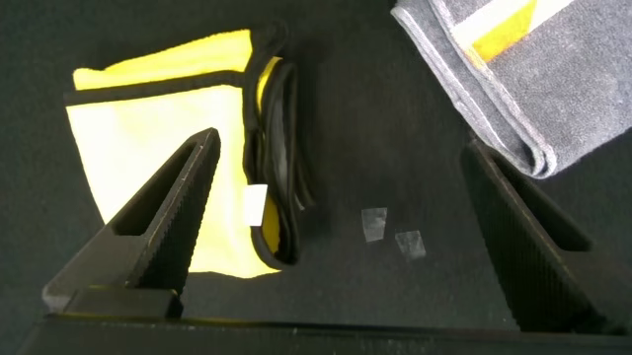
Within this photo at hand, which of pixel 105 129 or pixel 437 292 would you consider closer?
pixel 105 129

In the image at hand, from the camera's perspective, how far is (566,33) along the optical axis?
207mm

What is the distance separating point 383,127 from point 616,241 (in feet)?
0.71

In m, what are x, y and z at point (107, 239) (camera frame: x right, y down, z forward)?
(-0.047, 0.015, 0.074)

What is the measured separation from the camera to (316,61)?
23.7cm

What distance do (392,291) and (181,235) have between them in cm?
22.4

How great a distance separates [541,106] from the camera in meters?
0.21

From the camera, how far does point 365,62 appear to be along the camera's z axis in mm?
237

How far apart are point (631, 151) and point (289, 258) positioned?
0.28 meters

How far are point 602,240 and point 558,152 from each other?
124 mm

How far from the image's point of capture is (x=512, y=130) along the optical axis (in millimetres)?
222

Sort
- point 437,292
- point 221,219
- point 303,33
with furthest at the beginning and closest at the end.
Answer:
point 437,292
point 303,33
point 221,219

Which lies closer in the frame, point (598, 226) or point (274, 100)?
point (274, 100)

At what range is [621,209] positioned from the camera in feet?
0.84

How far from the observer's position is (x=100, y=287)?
2.40 inches

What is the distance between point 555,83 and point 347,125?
0.14 meters

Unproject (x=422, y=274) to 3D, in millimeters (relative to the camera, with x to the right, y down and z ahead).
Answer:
(94, 82, 266)

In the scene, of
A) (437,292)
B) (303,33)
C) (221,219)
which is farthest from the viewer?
(437,292)

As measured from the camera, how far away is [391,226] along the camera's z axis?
10.16 inches

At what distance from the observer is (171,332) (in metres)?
0.05

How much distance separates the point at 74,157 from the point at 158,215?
0.22 meters

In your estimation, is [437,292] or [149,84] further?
[437,292]

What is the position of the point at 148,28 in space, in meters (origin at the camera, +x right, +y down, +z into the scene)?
(-0.118, -0.108, 0.231)
